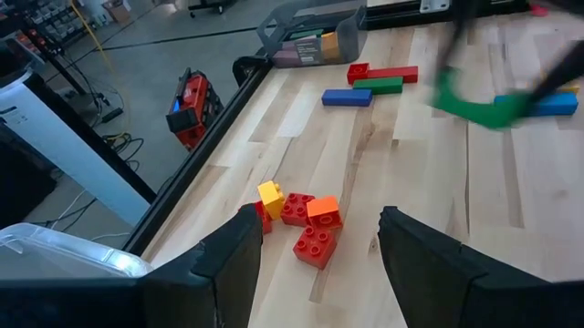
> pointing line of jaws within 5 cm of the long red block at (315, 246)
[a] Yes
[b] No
b
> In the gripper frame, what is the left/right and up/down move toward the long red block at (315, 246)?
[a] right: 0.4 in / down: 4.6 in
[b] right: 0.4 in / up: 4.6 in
a
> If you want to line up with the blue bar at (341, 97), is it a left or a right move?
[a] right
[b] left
a
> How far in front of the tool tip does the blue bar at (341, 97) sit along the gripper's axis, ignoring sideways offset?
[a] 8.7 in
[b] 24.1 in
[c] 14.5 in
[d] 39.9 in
c
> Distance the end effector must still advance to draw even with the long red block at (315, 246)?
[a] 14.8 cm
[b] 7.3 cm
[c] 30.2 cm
a
